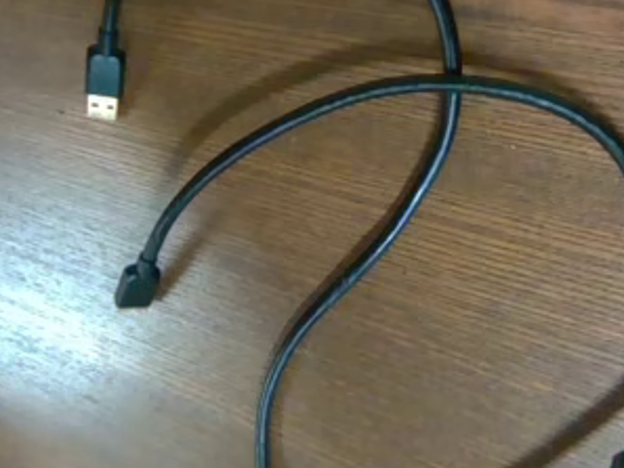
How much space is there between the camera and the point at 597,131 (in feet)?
0.690

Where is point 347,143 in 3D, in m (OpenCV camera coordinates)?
(0.013, -0.032, 0.246)

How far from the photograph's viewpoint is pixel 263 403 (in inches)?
10.87

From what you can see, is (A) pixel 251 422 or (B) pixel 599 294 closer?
(B) pixel 599 294

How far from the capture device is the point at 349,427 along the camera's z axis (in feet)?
0.867

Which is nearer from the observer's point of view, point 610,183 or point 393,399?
point 610,183

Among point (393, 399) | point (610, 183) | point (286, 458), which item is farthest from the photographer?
point (286, 458)

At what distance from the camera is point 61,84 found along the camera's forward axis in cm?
29.6

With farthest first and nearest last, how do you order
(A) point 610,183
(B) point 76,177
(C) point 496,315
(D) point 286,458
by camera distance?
(B) point 76,177, (D) point 286,458, (C) point 496,315, (A) point 610,183

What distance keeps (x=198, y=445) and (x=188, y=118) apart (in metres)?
0.141

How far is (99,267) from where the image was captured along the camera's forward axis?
303 millimetres

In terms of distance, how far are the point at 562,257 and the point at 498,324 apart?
3.1 cm

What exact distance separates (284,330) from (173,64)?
115 millimetres

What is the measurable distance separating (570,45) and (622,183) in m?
0.045

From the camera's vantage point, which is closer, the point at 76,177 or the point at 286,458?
the point at 286,458

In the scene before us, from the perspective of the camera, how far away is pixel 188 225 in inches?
11.01

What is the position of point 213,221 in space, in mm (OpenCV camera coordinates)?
(-40, -5, 275)

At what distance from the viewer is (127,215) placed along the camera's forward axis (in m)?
0.292

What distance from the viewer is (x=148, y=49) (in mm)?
275

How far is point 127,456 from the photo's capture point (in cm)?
31.4

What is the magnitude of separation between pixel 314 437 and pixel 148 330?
86mm

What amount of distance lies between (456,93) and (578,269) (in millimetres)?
69

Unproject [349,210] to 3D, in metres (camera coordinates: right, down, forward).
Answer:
(0.013, -0.008, 0.250)
